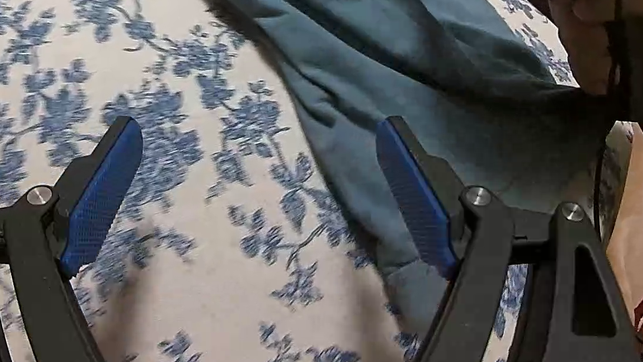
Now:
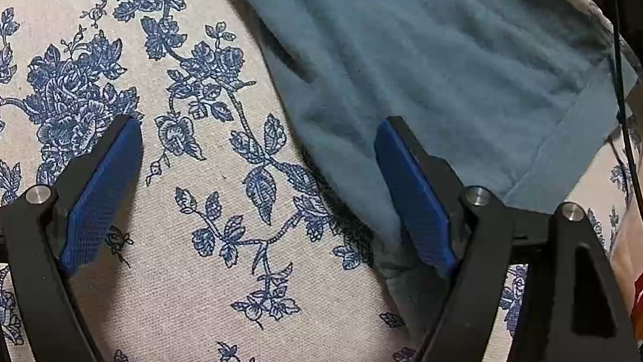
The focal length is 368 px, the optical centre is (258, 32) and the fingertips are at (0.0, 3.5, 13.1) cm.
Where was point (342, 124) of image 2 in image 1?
[358, 155]
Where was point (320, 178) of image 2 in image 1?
[339, 199]
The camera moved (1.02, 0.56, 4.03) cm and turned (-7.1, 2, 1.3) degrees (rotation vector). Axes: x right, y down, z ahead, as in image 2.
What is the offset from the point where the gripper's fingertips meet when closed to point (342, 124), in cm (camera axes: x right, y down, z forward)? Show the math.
In image 1: (358, 155)
Lens distortion: too large to triangulate
Depth ≈ 11.7 cm
Right of the camera = (x − centre x) × depth / focal length = (342 − 258) × 11.7 / 368 = 2.7 cm
Down from the camera = (y − centre y) × depth / focal length = (124 − 32) × 11.7 / 368 = 2.9 cm
Offset = (right, down, depth) − fingertips = (2.7, 2.9, 11.7) − (0.0, 3.5, 13.1) = (2.7, -0.6, -1.4) cm
If I closed now, would that point be between the fingertips? maybe
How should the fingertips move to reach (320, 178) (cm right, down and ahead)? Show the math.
In image 1: (339, 199)
Lens distortion: too large to triangulate
Depth ≈ 11.1 cm
Right of the camera ≈ 2.0 cm
Down from the camera ≈ 4.7 cm
Offset = (right, down, depth) − fingertips = (2.0, 4.7, 11.1) − (0.0, 3.5, 13.1) = (2.0, 1.2, -2.0) cm
If I closed now, would that point be between the fingertips? maybe
